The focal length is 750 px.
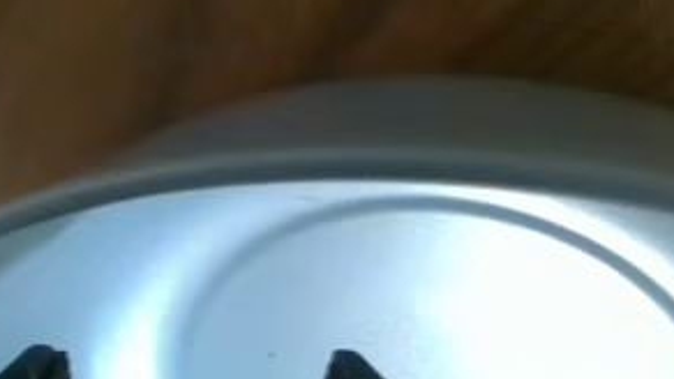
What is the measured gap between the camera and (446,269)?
4.93 inches

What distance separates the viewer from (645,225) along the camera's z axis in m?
0.117

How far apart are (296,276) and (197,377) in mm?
31

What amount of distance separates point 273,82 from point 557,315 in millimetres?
57

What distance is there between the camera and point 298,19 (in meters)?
0.114

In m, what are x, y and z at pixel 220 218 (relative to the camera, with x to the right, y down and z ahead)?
(-0.019, 0.005, 0.123)

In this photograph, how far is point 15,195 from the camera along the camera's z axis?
0.433ft

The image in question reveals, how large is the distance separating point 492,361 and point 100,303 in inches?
2.66

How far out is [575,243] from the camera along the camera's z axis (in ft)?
0.394

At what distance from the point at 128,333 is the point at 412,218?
56 millimetres

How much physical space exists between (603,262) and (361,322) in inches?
1.51

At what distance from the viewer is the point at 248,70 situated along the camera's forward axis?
11.8cm

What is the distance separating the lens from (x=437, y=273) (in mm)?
126

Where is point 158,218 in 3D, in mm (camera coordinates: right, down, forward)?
(-30, 5, 123)

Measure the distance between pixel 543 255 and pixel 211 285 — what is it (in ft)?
0.176

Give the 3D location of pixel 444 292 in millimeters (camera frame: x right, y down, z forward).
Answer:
(16, 16, 127)

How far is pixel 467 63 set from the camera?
0.116 metres

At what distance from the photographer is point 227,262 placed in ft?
0.422
